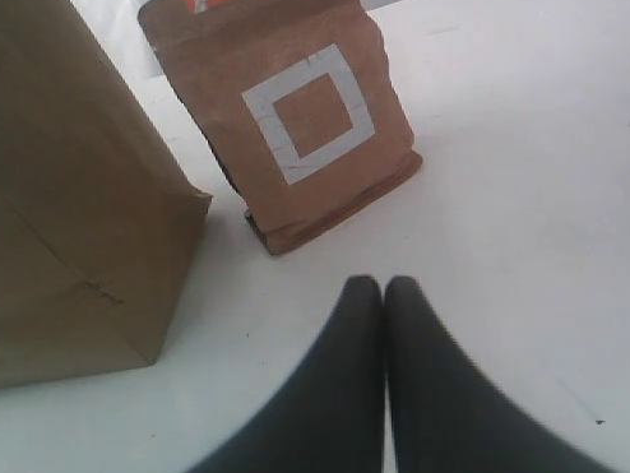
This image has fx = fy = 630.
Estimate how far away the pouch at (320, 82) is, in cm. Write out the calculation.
Actual size ≈ 12.7 cm
Opposite edges: (203, 132), (386, 55)
Apparent size = √((386 − 203)² + (132 − 55)²) = 199 px
Depth = focal length × actual size / apparent size = 630 × 12.7 / 199 = 40.2 cm
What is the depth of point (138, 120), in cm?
42.6
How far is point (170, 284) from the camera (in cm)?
41.0
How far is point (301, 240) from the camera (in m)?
0.43
